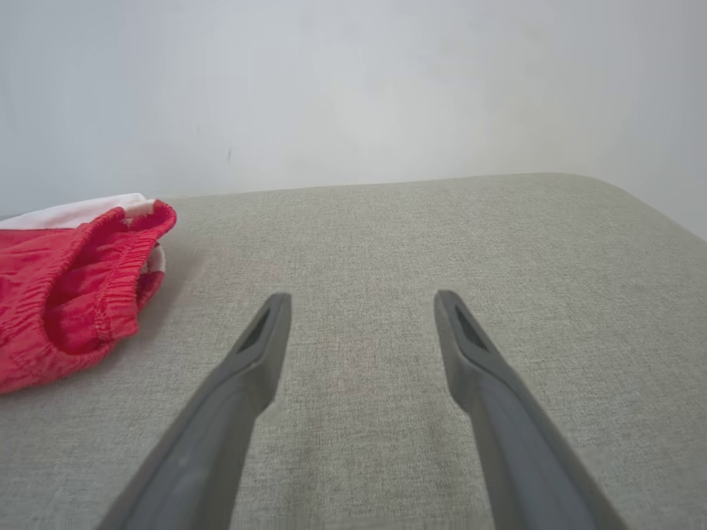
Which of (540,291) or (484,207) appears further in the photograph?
(484,207)

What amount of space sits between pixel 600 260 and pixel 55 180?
725 mm

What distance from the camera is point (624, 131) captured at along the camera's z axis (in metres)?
0.546

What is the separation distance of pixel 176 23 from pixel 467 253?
1.573ft

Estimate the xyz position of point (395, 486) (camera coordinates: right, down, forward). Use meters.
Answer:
(0.017, 0.090, 0.138)

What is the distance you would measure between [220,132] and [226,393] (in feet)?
1.793

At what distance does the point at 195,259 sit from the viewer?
279 mm

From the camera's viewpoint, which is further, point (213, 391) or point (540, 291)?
point (540, 291)

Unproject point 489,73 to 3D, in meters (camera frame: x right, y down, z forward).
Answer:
(0.190, -0.268, 0.510)

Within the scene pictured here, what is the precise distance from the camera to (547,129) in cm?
54.7

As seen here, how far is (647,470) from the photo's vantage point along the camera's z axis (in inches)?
5.29

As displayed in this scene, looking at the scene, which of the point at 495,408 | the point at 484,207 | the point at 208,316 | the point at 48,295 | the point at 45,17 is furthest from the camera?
the point at 45,17

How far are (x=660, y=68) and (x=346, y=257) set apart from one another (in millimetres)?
576

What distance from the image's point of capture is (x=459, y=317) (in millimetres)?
98

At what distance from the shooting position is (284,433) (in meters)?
0.159

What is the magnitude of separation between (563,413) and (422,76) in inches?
19.16

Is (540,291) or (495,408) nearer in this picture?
(495,408)

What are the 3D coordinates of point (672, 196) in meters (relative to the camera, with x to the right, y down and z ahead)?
(0.563, -0.124, 0.599)

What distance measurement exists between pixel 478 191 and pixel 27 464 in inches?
15.40

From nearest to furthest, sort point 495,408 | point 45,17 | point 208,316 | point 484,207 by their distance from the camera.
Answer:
point 495,408 → point 208,316 → point 484,207 → point 45,17

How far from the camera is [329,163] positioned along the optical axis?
57.3 cm

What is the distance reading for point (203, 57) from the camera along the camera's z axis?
1.643 ft

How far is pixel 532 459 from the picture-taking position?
0.190 ft
